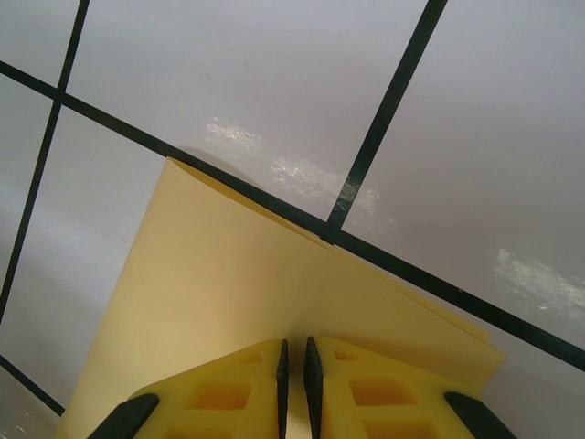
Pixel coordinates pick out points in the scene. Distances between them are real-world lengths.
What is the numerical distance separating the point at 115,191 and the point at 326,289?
0.072m

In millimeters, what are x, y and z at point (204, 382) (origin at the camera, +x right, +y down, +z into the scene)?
(-17, 31, 70)

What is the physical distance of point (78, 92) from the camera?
0.374 ft

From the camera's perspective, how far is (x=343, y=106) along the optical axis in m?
0.087

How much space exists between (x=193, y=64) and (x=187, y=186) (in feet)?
0.111

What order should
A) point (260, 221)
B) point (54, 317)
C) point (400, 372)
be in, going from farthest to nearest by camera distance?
point (54, 317) > point (260, 221) > point (400, 372)

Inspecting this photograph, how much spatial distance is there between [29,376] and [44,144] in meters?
0.084

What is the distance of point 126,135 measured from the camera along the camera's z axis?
0.109 metres

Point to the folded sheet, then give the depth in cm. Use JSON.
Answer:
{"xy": [229, 303], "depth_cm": 10.0}

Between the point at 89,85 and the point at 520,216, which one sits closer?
the point at 520,216

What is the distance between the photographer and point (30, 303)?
0.419ft

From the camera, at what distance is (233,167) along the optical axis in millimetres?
98

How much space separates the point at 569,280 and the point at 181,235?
0.094 metres

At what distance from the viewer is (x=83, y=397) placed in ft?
0.399

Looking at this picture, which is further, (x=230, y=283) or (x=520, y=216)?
(x=230, y=283)

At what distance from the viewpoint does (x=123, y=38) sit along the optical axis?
4.21 inches

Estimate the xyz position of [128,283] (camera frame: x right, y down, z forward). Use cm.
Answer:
(-5.1, 1.9, 11.2)

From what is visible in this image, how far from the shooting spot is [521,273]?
77 millimetres
